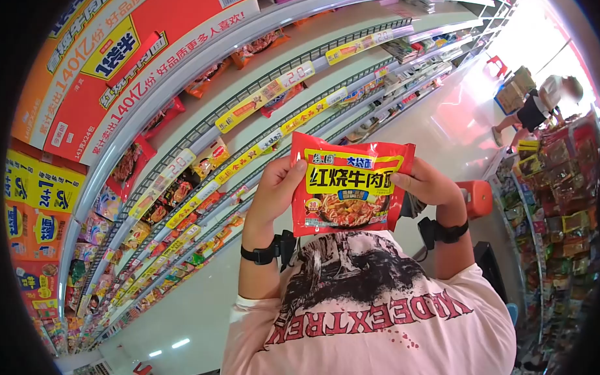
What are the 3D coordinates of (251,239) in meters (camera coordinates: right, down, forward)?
(-0.086, 0.090, 0.334)

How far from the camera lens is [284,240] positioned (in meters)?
0.362

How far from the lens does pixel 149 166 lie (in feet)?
1.448

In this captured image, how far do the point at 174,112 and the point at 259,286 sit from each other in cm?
48.4

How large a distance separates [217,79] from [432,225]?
631 millimetres

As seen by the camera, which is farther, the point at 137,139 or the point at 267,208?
the point at 137,139

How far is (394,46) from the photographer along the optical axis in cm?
75.0

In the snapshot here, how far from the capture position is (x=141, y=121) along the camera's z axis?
26.0cm

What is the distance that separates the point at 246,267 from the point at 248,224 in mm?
95

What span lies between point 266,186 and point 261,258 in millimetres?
139

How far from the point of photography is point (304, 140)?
0.919 ft

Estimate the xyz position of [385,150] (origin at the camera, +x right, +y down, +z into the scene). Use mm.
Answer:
(128, -57, 277)

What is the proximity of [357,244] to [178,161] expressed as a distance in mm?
473

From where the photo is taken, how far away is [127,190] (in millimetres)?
426

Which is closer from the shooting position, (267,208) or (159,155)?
(267,208)

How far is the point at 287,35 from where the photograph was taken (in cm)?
47.6

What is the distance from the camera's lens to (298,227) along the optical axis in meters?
0.330

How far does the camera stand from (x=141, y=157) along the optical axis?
1.374 feet

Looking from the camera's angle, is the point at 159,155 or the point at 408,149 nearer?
the point at 408,149

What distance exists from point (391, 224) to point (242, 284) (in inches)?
12.38

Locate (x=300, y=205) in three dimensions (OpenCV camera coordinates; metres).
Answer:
(0.000, 0.028, 0.315)
